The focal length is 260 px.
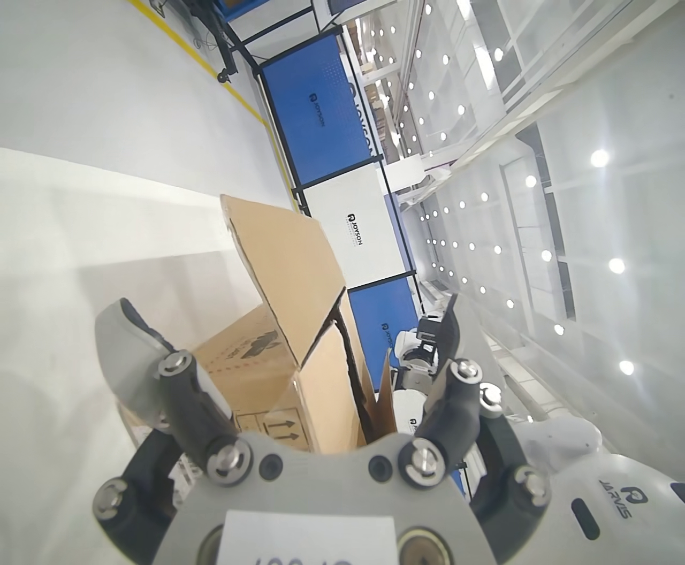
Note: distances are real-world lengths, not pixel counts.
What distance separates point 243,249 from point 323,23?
10.906 feet

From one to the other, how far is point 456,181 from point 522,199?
200.6 cm

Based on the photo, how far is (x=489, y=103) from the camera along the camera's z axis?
4282 millimetres

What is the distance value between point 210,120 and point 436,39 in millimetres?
5856

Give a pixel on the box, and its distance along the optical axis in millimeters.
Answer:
[290, 299], 193 millimeters

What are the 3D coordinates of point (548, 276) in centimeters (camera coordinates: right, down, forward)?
(420.3, -20.4, 467.2)

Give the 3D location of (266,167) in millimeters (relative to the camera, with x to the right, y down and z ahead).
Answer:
(-615, -1209, 2559)

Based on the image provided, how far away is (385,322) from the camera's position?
3.260 meters

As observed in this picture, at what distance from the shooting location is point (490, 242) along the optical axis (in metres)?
5.946

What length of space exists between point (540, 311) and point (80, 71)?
6953 mm

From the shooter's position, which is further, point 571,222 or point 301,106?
point 571,222

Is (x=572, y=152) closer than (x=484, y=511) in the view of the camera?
No

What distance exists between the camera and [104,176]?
0.773 feet

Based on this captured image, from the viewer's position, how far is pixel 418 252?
6786 millimetres

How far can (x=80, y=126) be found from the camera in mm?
830

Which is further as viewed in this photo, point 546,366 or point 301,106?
point 546,366

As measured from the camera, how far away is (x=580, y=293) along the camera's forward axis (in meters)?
4.166

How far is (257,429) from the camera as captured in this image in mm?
175
